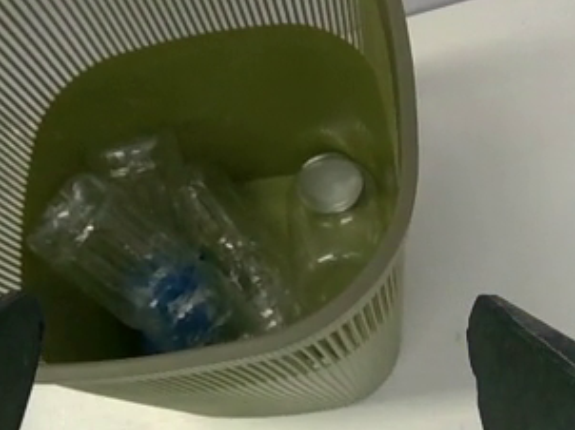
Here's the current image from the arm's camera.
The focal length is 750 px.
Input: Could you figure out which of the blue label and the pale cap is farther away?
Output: pale cap
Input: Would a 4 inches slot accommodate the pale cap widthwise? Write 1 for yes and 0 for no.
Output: 1
